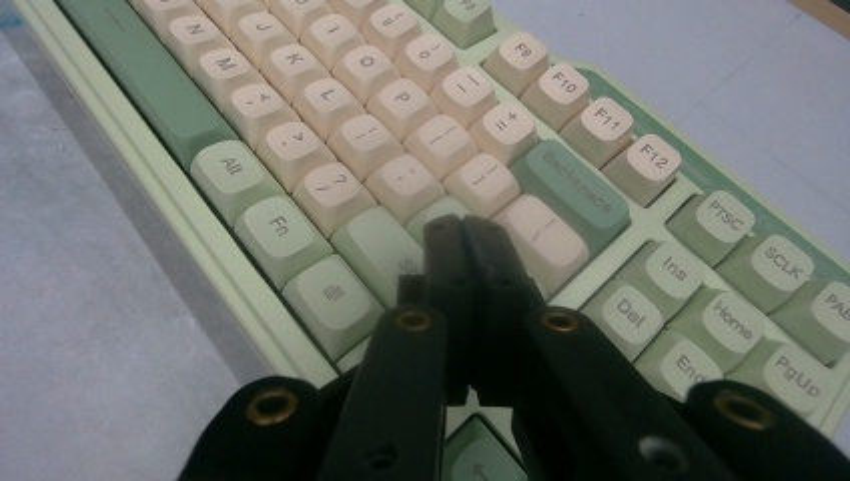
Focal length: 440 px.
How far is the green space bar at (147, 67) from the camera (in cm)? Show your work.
Actual span ~ 1.8 cm
Endpoints: (122, 89), (167, 52)
Span in the image = sqrt((167 - 122)**2 + (89 - 52)**2) = 58 px
Depth = focal length * actual span / span in the image = 440 * 1.8 / 58 = 13.7 cm
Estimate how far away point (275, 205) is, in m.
0.116
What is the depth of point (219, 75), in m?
0.134
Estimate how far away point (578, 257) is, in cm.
12.1
